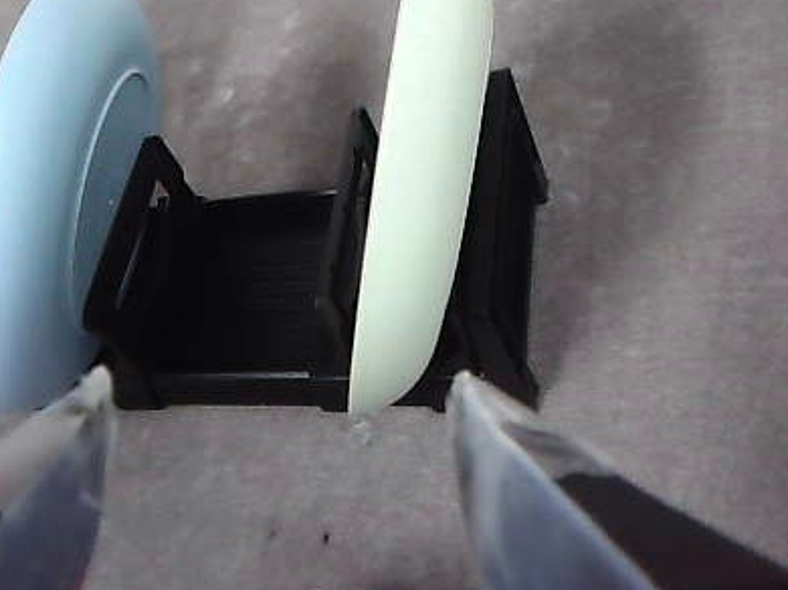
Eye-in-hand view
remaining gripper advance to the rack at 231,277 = 0.316m
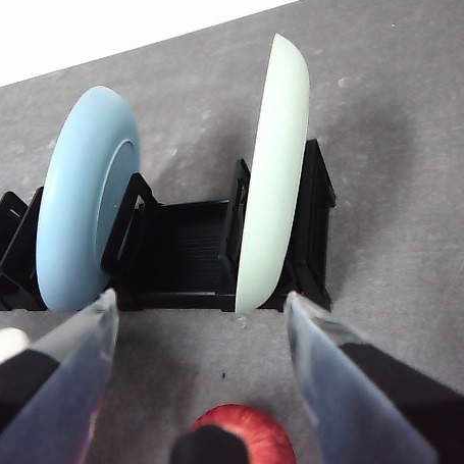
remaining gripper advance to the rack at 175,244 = 0.317m
